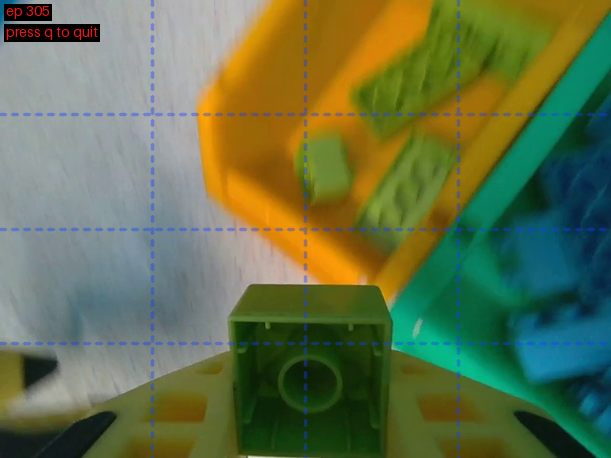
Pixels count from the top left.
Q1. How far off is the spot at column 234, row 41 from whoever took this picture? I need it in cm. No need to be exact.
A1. The distance between the lens and the spot at column 234, row 41 is 26 centimeters.

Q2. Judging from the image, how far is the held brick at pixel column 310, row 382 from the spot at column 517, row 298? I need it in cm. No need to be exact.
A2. The distance of the held brick at pixel column 310, row 382 from the spot at column 517, row 298 is about 15 centimeters.

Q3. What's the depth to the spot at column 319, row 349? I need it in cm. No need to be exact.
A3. The distance from the camera to the spot at column 319, row 349 comes out to 8 centimeters.

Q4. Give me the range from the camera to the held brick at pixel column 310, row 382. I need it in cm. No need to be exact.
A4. In this image, the depth of the held brick at pixel column 310, row 382 is roughly 8 centimeters.

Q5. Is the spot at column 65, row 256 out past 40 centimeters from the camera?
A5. No.

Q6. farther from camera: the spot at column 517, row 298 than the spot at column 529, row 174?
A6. Yes.

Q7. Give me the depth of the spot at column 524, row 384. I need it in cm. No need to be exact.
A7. From the look of it, the spot at column 524, row 384 is 16 centimeters from the camera.

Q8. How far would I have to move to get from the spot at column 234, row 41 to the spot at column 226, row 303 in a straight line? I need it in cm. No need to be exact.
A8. The distance separating the spot at column 234, row 41 and the spot at column 226, row 303 is roughly 18 centimeters.

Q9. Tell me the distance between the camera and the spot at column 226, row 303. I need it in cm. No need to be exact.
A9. The spot at column 226, row 303 is at a depth of 24 centimeters.

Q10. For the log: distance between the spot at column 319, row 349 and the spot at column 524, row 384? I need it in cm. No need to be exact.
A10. The straight-line distance between the spot at column 319, row 349 and the spot at column 524, row 384 is 13 centimeters.

